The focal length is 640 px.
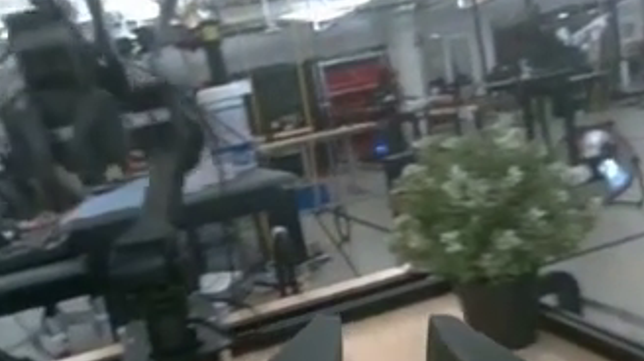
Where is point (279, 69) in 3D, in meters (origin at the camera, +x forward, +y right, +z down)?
(4.997, -0.325, -0.843)

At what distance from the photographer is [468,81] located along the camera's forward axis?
5.064 m

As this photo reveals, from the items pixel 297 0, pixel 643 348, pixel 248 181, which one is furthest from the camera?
pixel 297 0

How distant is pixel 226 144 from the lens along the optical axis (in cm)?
150.7

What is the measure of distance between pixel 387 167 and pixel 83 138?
462.2cm

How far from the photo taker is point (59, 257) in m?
1.248

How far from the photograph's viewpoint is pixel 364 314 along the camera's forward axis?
79.4 centimetres

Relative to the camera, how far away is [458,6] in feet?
16.453

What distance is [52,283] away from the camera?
3.829 ft

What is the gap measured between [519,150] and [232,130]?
1.052 metres

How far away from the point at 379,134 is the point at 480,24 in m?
1.142

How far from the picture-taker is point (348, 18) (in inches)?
196.50

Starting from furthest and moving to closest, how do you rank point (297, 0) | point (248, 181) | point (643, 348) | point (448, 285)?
point (297, 0)
point (248, 181)
point (448, 285)
point (643, 348)

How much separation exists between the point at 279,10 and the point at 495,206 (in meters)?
4.627

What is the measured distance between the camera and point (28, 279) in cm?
117.9

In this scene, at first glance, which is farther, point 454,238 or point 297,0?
point 297,0

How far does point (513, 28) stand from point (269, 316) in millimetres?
4711

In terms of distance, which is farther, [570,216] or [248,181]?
[248,181]

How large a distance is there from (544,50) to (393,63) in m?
1.191

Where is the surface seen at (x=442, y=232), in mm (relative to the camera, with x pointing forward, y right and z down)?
(559, 106, 46)

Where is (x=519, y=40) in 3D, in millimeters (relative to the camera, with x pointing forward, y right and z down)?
(5053, 1536, -1084)

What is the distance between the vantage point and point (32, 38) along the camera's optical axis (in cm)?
53.1
